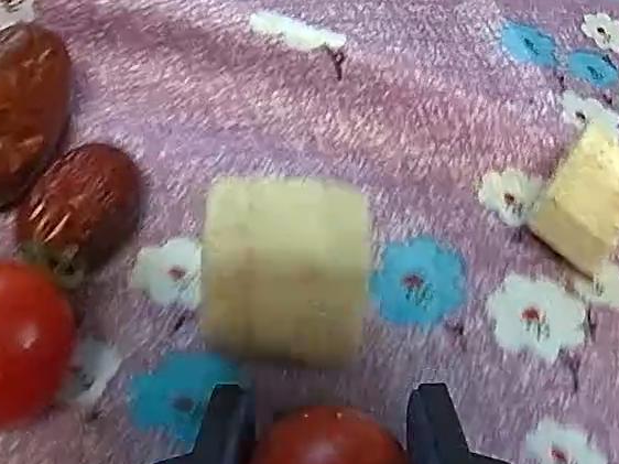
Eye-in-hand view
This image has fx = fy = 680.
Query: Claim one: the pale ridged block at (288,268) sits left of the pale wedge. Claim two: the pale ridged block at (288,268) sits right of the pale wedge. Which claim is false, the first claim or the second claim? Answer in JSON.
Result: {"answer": "the second claim"}
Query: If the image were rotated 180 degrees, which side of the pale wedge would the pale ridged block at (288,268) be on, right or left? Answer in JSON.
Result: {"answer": "right"}
